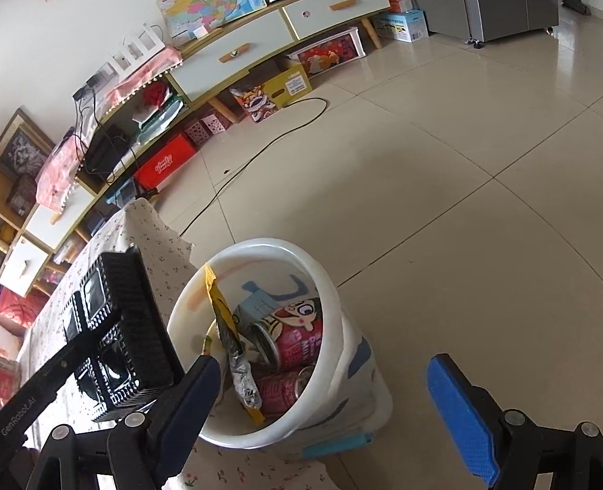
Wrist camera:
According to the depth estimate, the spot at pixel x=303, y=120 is 97 cm from the camera.
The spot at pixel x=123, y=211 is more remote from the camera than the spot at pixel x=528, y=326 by 9 cm.
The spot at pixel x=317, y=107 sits 100 cm from the camera.
